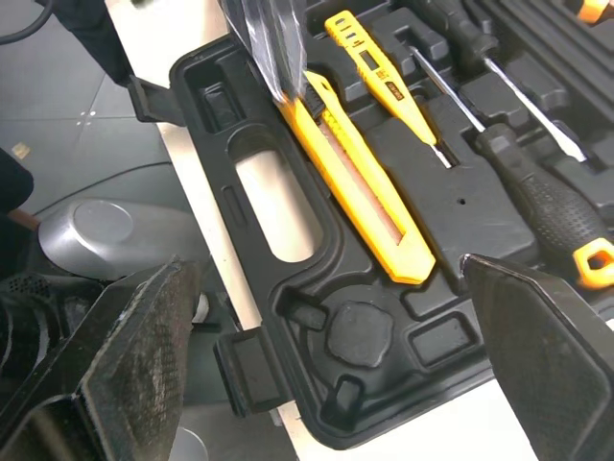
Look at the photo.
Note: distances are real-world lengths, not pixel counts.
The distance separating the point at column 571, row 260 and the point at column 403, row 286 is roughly 7 cm.
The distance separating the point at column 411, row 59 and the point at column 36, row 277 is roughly 32 cm.
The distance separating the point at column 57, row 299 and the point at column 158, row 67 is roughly 19 cm.
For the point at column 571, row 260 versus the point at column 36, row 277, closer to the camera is the point at column 571, row 260.
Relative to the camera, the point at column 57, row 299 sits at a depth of 29 cm.
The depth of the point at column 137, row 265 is 39 cm.
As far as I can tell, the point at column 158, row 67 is 27 cm from the camera.
